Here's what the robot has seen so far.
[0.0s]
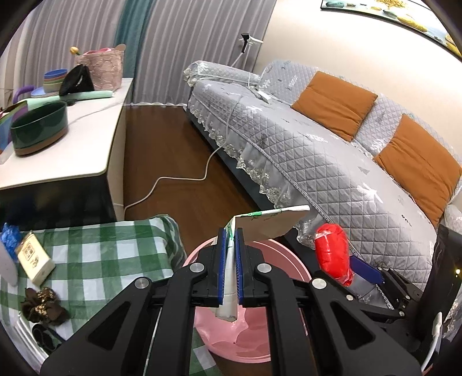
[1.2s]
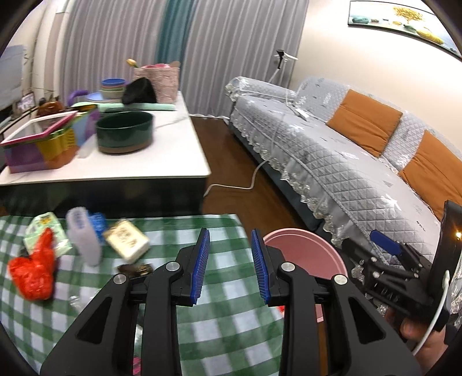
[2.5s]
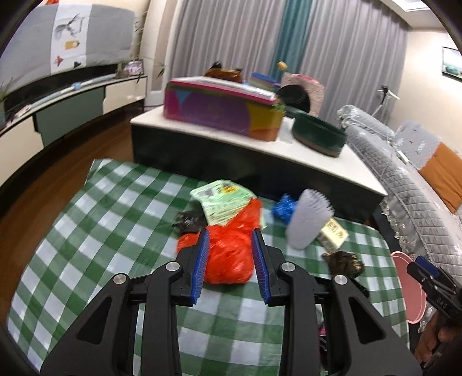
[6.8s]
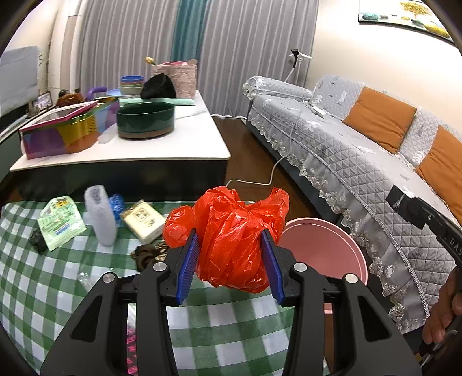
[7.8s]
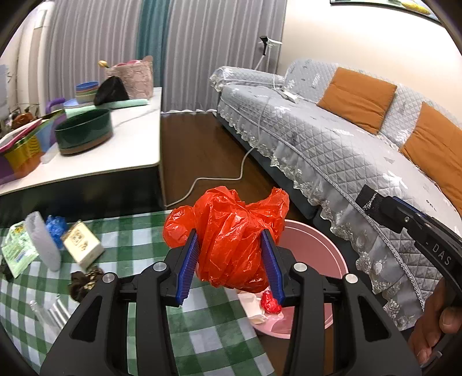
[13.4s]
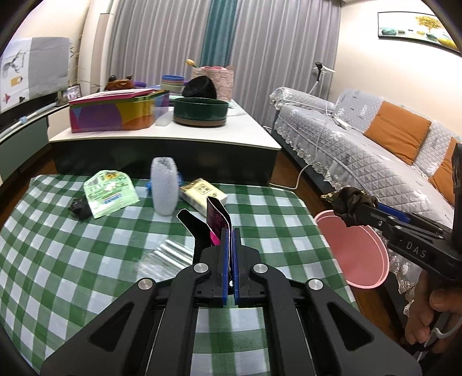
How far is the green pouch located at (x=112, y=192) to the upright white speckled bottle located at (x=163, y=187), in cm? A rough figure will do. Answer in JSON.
{"value_cm": 12}
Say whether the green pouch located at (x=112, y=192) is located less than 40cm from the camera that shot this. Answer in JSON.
{"value": true}
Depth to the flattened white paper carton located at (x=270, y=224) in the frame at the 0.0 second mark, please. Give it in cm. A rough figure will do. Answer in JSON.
{"value_cm": 15}
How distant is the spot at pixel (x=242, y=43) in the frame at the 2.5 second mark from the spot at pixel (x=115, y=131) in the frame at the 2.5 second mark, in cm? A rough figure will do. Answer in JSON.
{"value_cm": 165}
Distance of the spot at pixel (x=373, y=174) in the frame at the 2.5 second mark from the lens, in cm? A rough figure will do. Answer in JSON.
{"value_cm": 90}
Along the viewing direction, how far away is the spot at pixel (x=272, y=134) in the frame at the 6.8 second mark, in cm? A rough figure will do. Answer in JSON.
{"value_cm": 119}
